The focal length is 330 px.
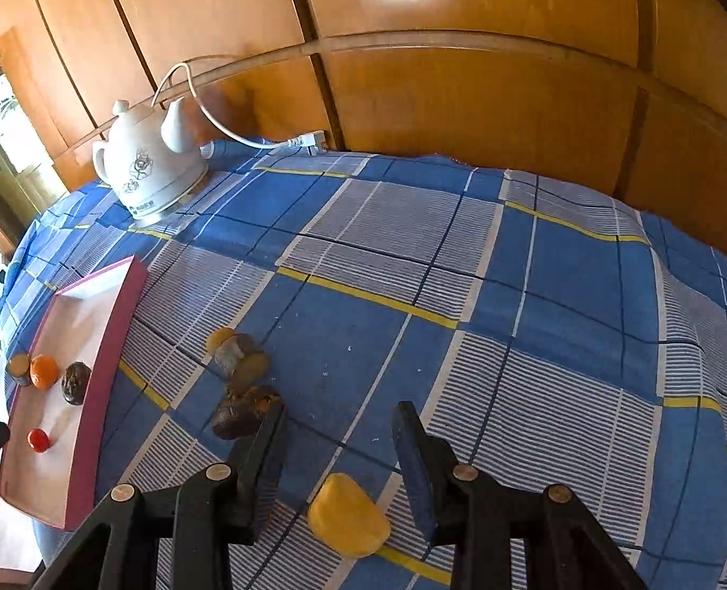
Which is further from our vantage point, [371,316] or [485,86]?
[485,86]

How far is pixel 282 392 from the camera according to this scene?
0.710 feet

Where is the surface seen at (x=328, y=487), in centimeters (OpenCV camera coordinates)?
(-1.7, 9.8, 14.6)

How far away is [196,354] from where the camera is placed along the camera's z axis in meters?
0.246

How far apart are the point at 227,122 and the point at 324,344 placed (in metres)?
0.471

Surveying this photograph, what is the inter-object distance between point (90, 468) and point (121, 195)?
38.6 cm

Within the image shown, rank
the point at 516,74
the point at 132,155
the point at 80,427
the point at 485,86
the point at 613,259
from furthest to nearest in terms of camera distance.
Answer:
the point at 132,155
the point at 485,86
the point at 516,74
the point at 613,259
the point at 80,427

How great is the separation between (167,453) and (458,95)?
0.452m

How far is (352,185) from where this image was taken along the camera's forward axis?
36.2cm

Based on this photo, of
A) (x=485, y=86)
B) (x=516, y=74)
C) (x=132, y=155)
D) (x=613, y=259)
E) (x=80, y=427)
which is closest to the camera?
(x=80, y=427)

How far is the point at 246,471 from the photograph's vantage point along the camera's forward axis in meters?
0.071

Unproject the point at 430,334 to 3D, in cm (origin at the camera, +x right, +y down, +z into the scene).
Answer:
(4.8, 2.8, 22.9)

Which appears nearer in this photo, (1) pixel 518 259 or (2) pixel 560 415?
(2) pixel 560 415

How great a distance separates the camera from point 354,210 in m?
0.331

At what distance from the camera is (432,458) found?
8.3cm

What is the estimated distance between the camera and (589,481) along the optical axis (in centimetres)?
14.1

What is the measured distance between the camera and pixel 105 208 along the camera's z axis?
54.8cm

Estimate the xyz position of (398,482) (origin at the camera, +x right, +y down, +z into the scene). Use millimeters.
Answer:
(22, 108, 168)

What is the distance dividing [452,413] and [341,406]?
0.237 feet

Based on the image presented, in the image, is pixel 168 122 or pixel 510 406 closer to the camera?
pixel 510 406

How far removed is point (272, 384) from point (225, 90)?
0.480 metres

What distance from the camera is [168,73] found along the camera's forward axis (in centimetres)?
41.7

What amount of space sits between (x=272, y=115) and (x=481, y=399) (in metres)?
0.479
